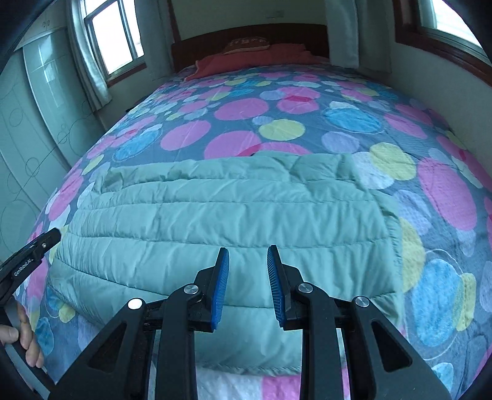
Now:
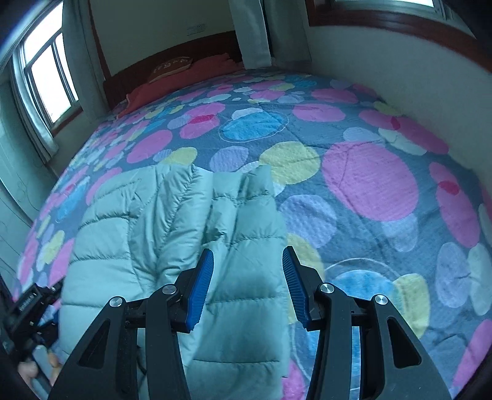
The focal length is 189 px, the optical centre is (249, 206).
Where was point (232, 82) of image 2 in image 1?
[315, 73]
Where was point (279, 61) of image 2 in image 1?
[363, 66]
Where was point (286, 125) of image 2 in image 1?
[385, 129]
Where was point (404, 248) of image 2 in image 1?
[467, 253]
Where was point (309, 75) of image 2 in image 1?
[390, 88]
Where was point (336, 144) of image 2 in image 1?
[425, 158]
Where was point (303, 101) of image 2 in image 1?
[390, 111]
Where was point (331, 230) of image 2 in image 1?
[427, 224]
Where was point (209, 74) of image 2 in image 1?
[288, 60]
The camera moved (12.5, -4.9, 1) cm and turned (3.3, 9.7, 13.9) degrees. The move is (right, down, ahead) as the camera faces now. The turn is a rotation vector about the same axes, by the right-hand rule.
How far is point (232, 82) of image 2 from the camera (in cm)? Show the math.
Match in image 1: (315, 73)
Lens distortion: too large to triangulate
Depth by eye ≈ 80.7 cm
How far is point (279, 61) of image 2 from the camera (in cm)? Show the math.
Match in image 1: (363, 66)
Lens distortion: too large to triangulate
Depth by eye ≈ 69.4 cm
